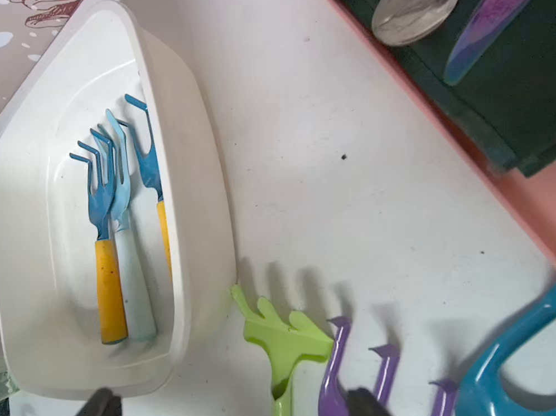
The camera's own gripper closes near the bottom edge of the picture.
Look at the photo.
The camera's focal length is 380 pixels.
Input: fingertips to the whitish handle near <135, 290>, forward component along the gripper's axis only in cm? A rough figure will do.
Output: Roughly 24 cm ahead of the tips.
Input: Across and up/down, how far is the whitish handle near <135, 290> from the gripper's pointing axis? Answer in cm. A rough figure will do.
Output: It's 10 cm left and 17 cm down in the gripper's frame.
